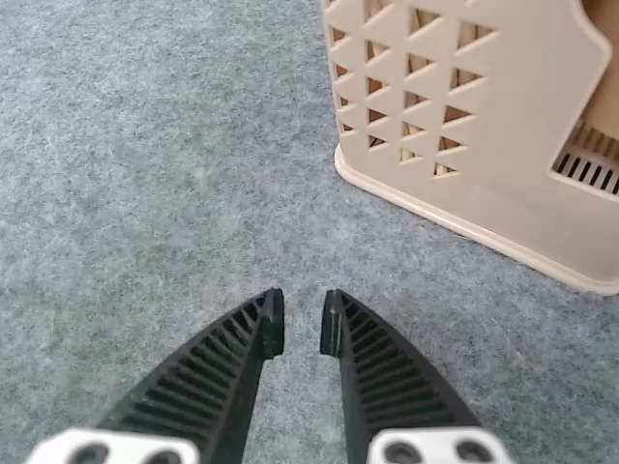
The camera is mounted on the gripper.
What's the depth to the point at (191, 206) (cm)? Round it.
22 cm

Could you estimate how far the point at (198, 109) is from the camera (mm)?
259 mm

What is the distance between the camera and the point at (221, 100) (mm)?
260 mm

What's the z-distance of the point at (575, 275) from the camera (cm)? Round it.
18 cm

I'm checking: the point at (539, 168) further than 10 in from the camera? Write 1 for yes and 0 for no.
0

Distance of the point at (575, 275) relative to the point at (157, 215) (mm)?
194 mm

